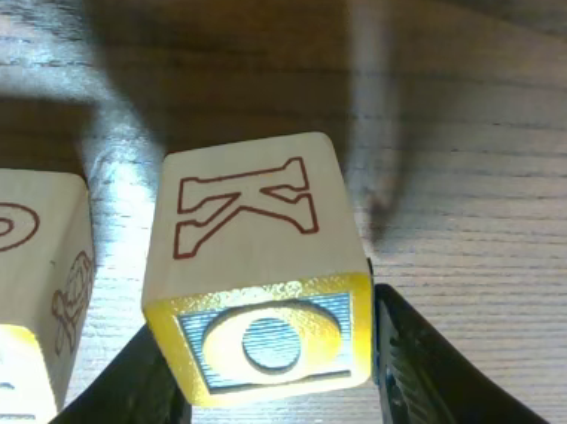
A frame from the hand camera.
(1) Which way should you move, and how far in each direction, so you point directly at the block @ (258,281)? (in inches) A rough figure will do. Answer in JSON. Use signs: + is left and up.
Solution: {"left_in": 0, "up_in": 1}
